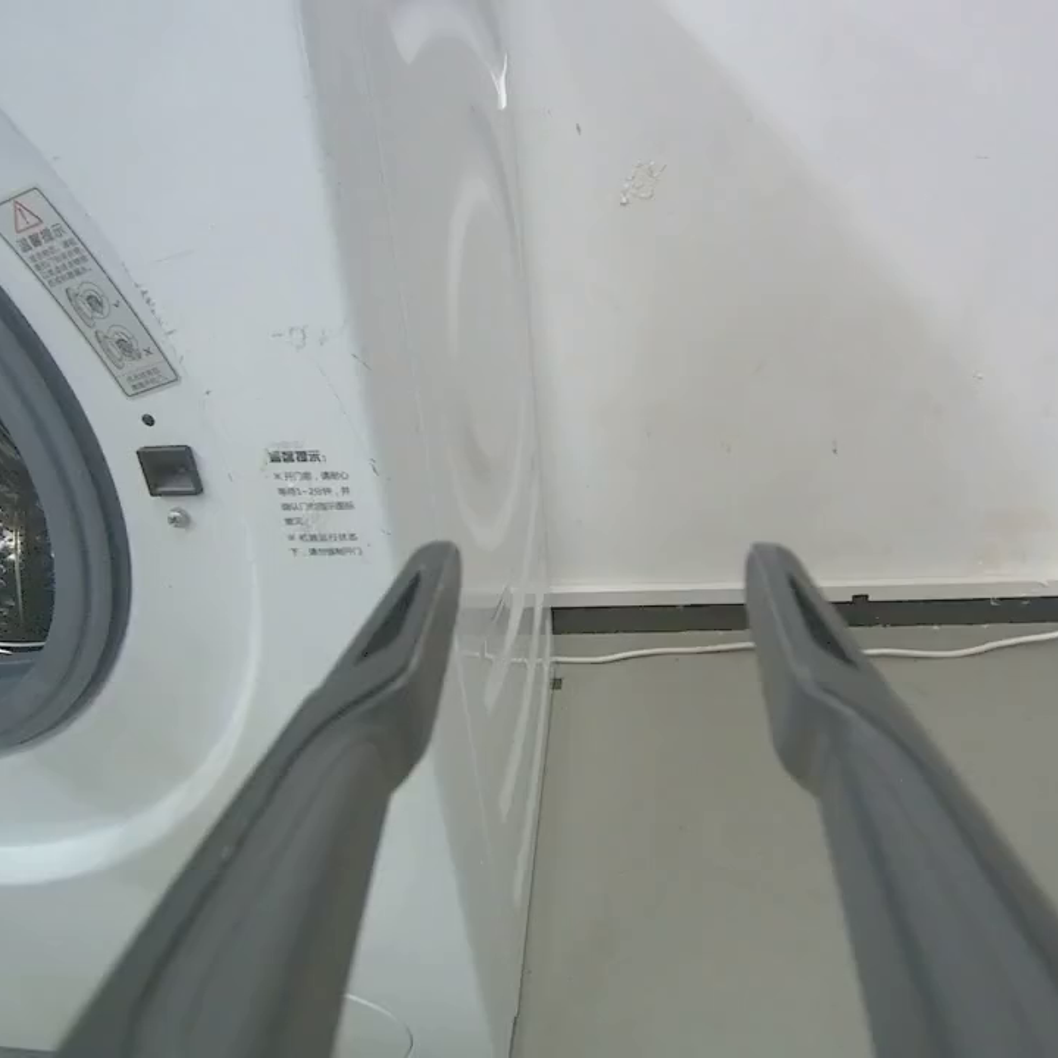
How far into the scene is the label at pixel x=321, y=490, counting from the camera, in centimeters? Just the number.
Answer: 28.1
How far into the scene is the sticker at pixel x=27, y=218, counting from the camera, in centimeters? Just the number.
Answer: 25.8
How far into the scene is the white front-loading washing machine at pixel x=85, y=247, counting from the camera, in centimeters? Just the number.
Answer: 26.2
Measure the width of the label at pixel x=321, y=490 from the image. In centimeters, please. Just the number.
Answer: 3.4
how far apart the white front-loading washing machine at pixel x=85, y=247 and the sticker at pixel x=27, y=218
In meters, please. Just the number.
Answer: 0.023
